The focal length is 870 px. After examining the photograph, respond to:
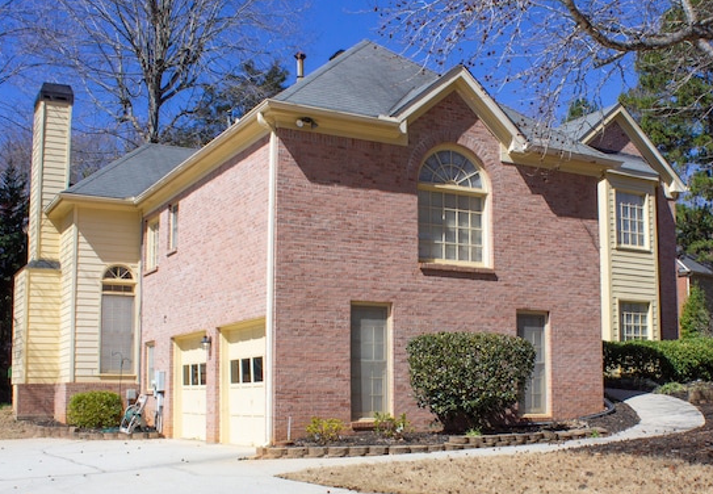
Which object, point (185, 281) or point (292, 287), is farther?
point (185, 281)

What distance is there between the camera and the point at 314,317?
1487cm

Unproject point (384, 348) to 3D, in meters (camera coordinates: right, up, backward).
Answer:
(0.50, -1.84, -15.61)

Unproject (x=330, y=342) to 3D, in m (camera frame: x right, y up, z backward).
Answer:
(-0.45, -1.64, -14.92)

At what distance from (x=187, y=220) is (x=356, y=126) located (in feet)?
18.1

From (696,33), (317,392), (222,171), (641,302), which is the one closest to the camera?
(696,33)

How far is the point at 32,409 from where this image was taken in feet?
74.6

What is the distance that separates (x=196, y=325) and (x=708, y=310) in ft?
85.0

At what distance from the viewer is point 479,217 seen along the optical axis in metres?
17.2

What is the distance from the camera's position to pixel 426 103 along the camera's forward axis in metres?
16.4

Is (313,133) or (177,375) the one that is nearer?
(313,133)

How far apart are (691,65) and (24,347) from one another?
17.5 meters

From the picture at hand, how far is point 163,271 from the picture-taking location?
68.5ft

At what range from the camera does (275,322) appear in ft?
47.5

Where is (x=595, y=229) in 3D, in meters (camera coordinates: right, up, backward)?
(5.09, 0.38, -18.34)

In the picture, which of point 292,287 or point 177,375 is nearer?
point 292,287

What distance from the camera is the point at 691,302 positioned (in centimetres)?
3188

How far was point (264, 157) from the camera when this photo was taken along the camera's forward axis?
50.5 ft

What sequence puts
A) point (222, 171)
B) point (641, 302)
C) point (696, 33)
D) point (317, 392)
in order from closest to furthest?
point (696, 33), point (317, 392), point (222, 171), point (641, 302)

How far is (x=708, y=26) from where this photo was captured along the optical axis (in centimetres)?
1128

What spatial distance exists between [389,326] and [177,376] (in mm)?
6519

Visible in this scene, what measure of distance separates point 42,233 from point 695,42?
18293 mm

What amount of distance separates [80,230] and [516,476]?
616 inches
